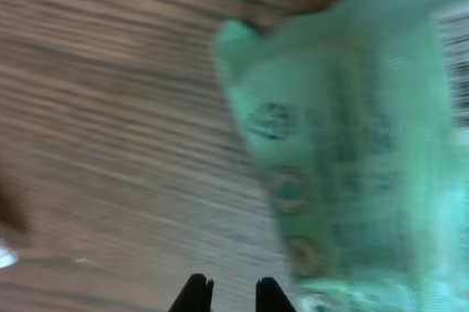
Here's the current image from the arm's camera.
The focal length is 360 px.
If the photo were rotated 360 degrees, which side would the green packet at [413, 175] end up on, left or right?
right
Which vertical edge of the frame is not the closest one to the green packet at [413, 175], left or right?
left
